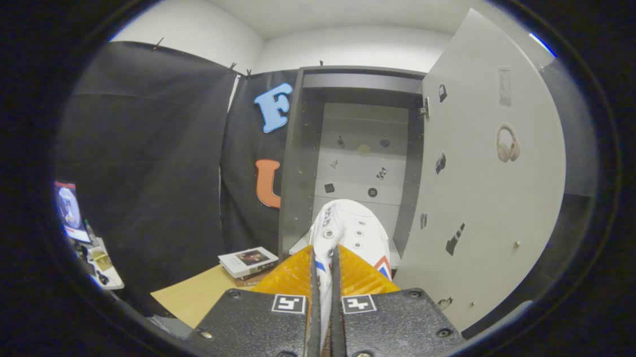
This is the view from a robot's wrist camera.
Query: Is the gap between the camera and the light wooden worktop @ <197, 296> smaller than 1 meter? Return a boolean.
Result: true
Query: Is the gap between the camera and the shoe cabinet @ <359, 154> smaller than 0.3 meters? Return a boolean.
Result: false
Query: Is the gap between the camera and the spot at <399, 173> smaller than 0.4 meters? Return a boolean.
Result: false
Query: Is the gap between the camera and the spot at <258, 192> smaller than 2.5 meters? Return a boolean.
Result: true
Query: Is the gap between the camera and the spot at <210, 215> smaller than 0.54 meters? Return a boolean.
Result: false
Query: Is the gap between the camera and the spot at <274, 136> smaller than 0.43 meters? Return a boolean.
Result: false
